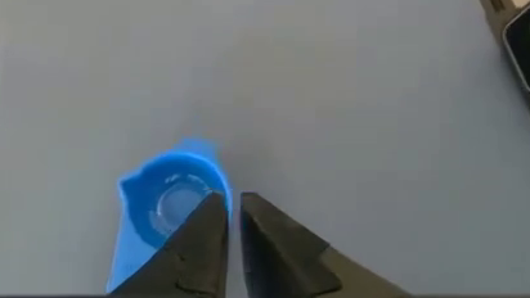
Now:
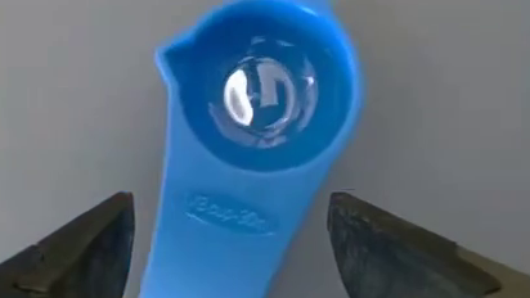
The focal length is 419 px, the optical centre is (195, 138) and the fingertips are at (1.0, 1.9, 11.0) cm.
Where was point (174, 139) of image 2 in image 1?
[123, 234]
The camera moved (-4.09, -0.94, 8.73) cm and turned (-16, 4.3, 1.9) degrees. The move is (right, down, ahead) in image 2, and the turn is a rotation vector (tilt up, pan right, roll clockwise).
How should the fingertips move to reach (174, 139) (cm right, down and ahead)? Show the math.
Match in image 1: (123, 234)
Lens distortion: small
Without the rotation = (123, 234) rotated by (16, -4.3, -1.9) degrees = (93, 119)
Disparity in x = 93 − 174 = -81 px
Pixels from centre = 93 − 195 = -102 px
Depth = (focal length × move right − pixels from centre × move ahead) / disparity = (419 × (-4.09) − (-102) × 8.73) / (-81) = (-1713.71 − (-890.46)) / (-81) = -823.25 / (-81) = 10.2 cm
Right of the camera = (x − centre x) × depth / focal length = (174 − 195) × 10.2 / 419 = -0.5 cm
Down from the camera = (y − centre y) × depth / focal length = (139 − 138) × 10.2 / 419 = 0.0 cm
Offset = (right, down, depth) − fingertips = (-0.5, 0.0, 10.2) − (1.0, 1.9, 11.0) = (-1.5, -1.9, -0.8) cm
If I closed now, would that point be between the fingertips? no
